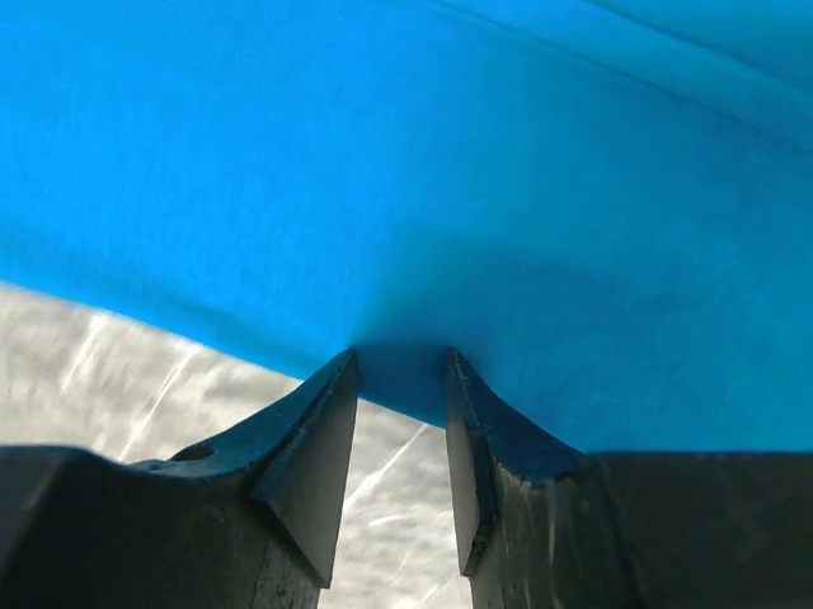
Along where the gripper points, the separation between its tips and the blue cloth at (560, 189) is 1.9 centimetres.
To grasp the blue cloth, the jaws have to slide right.
